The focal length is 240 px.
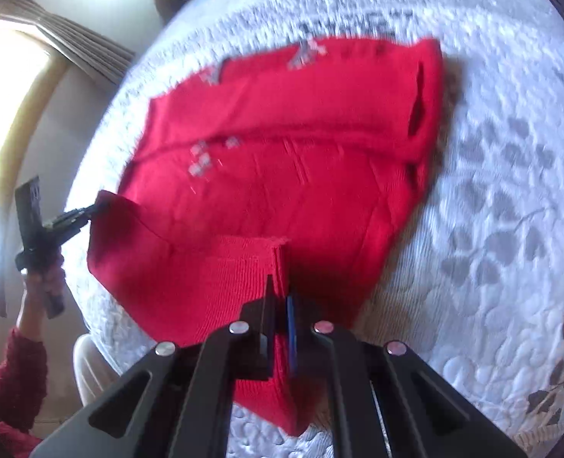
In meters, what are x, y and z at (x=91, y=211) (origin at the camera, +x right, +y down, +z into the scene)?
(-0.281, -0.024, 0.262)

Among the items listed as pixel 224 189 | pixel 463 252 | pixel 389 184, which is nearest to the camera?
pixel 463 252

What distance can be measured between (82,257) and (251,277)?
46.9 centimetres

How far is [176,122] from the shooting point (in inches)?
12.04

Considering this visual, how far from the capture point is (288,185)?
201 mm

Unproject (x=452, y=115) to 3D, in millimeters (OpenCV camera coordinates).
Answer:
(148, -97, 146)

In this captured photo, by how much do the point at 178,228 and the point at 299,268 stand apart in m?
0.150

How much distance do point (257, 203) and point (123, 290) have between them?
0.217 metres

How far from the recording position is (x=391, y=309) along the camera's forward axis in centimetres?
13.8

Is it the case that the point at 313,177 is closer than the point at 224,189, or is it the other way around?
the point at 313,177

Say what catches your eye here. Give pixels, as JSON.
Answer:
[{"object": "curtained window", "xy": [30, 70]}]

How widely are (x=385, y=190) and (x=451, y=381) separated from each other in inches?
5.72

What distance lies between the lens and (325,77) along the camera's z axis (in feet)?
0.713

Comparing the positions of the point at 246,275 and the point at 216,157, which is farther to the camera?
the point at 216,157

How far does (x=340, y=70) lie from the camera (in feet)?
0.691

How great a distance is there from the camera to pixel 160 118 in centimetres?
32.7

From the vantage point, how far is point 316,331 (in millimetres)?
77

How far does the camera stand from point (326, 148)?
0.194 metres
